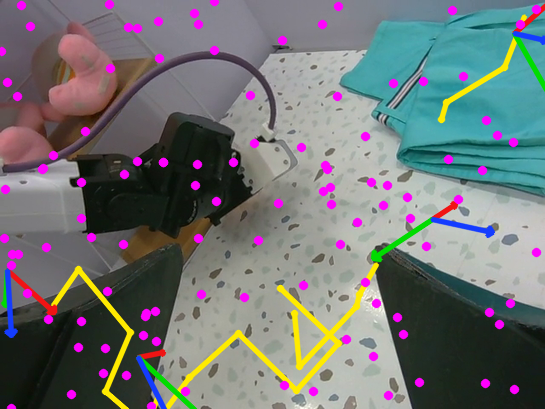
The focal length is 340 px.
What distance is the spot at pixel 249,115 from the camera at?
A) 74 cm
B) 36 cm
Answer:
A
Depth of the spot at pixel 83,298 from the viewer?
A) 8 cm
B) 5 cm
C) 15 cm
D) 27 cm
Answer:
A
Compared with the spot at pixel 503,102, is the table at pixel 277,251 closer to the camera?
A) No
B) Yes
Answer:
A
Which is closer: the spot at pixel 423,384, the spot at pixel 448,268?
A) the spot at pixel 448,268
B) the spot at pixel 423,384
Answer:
B
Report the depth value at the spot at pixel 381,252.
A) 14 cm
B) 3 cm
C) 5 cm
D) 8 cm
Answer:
A
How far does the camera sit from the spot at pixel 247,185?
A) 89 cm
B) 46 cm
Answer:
B
